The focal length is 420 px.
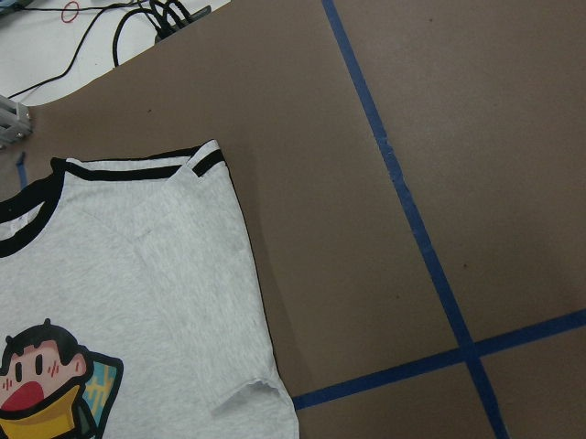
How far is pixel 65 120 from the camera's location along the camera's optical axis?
501 millimetres

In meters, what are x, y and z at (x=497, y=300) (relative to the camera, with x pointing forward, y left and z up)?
(0.302, -0.145, -0.059)

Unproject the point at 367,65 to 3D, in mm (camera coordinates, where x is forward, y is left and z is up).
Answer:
(383, -66, 138)

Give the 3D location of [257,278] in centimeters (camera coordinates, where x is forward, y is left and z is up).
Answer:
(36.7, 3.2, -5.2)

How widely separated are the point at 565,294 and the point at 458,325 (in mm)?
74

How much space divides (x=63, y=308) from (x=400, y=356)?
13.33 inches

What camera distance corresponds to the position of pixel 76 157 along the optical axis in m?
0.48

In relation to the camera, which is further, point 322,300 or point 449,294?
point 322,300

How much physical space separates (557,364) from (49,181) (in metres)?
0.51

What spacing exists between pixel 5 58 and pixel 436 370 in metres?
0.86

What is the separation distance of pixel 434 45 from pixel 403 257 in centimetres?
18.7

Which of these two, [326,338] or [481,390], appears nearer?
[481,390]

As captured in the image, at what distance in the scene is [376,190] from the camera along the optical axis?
0.35 metres

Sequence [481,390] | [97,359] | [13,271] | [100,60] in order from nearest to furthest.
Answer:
[481,390] < [97,359] < [13,271] < [100,60]

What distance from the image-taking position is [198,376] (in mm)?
355

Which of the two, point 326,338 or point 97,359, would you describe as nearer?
point 326,338

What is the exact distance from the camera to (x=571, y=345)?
28.1cm

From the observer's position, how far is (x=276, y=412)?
0.33 meters

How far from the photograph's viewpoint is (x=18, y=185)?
503 mm

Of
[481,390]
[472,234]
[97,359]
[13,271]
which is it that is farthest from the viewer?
[13,271]

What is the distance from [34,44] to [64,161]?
16.09 inches

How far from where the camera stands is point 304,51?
0.41m

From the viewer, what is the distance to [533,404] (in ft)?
0.92
